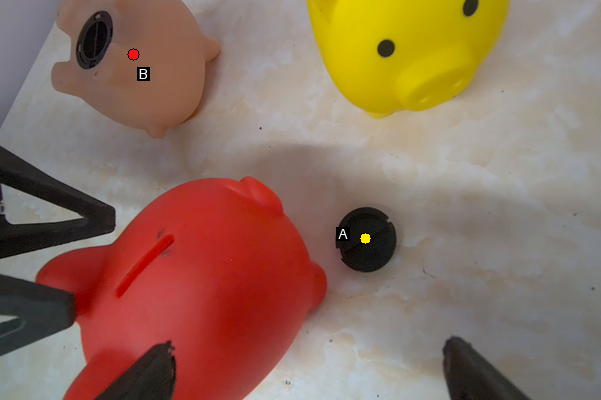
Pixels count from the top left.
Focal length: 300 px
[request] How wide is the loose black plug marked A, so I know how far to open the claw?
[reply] 3.7 centimetres
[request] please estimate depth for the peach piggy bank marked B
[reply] 21.8 centimetres
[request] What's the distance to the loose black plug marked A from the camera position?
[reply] 18.5 centimetres
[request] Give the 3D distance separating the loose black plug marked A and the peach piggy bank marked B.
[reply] 20.7 centimetres
